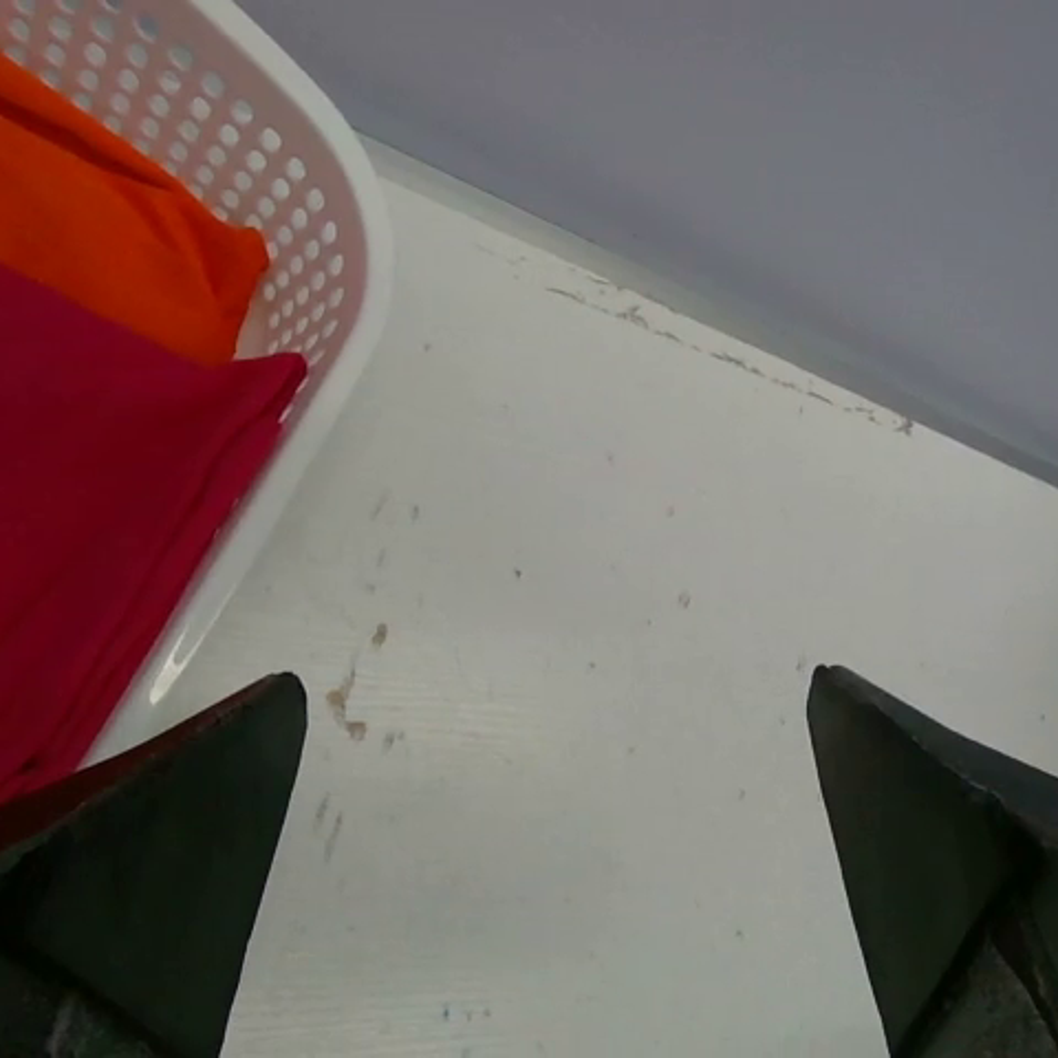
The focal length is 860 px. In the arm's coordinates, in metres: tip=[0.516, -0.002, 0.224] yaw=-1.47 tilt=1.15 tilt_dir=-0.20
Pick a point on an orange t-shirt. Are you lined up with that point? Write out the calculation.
Orange t-shirt: at (73, 212)
Where the gripper would land, going straight down: (263, 705)
Offset right in the picture ~ -0.081 m
Offset up in the picture ~ 0.153 m
Picture right, in the arm's axes = (cos(yaw), sin(yaw)) = (cos(-1.47), sin(-1.47)) = (0.101, -0.995)
Picture up, in the arm's axes = (-sin(yaw), cos(yaw)) = (0.995, 0.101)
Move = offset right * picture right + offset up * picture up = -0.081 * (0.101, -0.995) + 0.153 * (0.995, 0.101) = (0.144, 0.096) m
Goal = tip + move = (0.516, -0.002) + (0.144, 0.096) = (0.660, 0.094) m
Length of the move = sqrt(0.144**2 + 0.096**2) = 0.173 m
Lined up (within 0.02 m)? 0.173 >= 0.02, so no
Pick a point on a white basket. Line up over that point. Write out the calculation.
White basket: at (316, 230)
Where the gripper would land, going straight down: (263, 705)
Offset right in the picture ~ -0.011 m (measured parallel to the ground, though from here the point appears right of the landing spot)
Offset up in the picture ~ 0.158 m
Picture right, in the arm's axes = (cos(yaw), sin(yaw)) = (cos(-1.47), sin(-1.47)) = (0.101, -0.995)
Picture up, in the arm's axes = (-sin(yaw), cos(yaw)) = (0.995, 0.101)
Move = offset right * picture right + offset up * picture up = -0.011 * (0.101, -0.995) + 0.158 * (0.995, 0.101) = (0.156, 0.027) m
Goal = tip + move = (0.516, -0.002) + (0.156, 0.027) = (0.672, 0.025) m
Length of the move = sqrt(0.156**2 + 0.027**2) = 0.158 m
Lined up before moving (within 0.02 m)? 0.158 >= 0.02, so no
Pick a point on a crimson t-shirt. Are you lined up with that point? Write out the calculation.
Crimson t-shirt: at (42, 530)
Where the gripper would land, going straight down: (263, 705)
Offset right in the picture ~ -0.076 m
Offset up in the picture ~ 0.049 m
Picture right, in the arm's axes = (cos(yaw), sin(yaw)) = (cos(-1.47), sin(-1.47)) = (0.101, -0.995)
Picture up, in the arm's axes = (-sin(yaw), cos(yaw)) = (0.995, 0.101)
Move = offset right * picture right + offset up * picture up = -0.076 * (0.101, -0.995) + 0.049 * (0.995, 0.101) = (0.041, 0.081) m
Goal = tip + move = (0.516, -0.002) + (0.041, 0.081) = (0.557, 0.079) m
Length of the move = sqrt(0.041**2 + 0.081**2) = 0.091 m
Lined up (within 0.02 m)? 0.091 >= 0.02, so no
